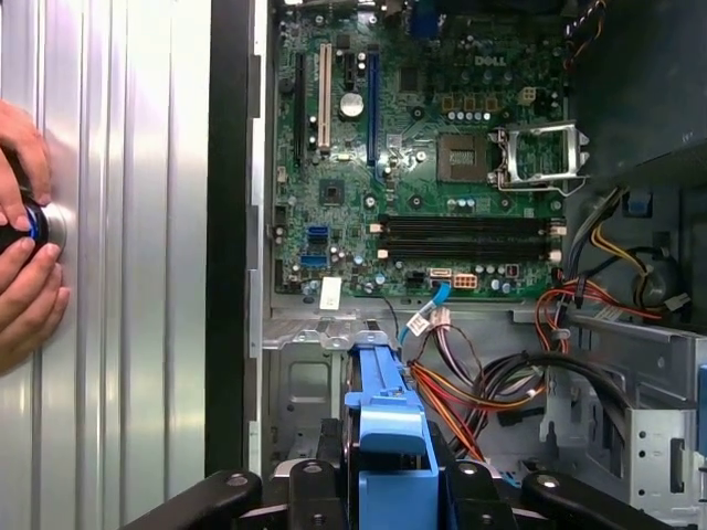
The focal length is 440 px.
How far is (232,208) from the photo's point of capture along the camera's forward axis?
0.212 meters

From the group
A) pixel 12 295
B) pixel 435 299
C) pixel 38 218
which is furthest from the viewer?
pixel 38 218

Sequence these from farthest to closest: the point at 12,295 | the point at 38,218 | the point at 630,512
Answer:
the point at 38,218
the point at 12,295
the point at 630,512

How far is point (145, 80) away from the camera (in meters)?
0.387

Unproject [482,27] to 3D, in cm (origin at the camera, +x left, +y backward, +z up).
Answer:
(-10.9, -36.8, 20.8)

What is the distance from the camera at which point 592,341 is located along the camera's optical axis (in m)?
0.324

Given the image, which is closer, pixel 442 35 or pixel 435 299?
pixel 435 299

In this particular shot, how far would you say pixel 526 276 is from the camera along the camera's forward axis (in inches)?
14.52

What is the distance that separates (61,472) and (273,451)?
193 mm

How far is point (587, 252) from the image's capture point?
377 mm

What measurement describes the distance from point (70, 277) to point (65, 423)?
0.429 feet

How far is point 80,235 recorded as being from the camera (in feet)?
1.272

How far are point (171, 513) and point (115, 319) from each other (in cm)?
34.6

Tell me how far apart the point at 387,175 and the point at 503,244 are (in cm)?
11.3

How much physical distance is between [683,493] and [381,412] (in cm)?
20.5

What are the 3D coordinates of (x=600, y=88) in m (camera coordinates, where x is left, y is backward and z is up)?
(-0.187, -0.328, 0.138)

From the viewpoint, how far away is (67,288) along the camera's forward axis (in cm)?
38.7

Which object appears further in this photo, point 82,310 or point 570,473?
point 82,310

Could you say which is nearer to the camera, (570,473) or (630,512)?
(630,512)

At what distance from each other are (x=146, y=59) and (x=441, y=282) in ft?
1.072

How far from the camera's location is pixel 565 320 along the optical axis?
35.4cm

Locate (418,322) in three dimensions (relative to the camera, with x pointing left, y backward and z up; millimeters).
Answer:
(-47, -321, -38)

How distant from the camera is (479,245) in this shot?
364 millimetres
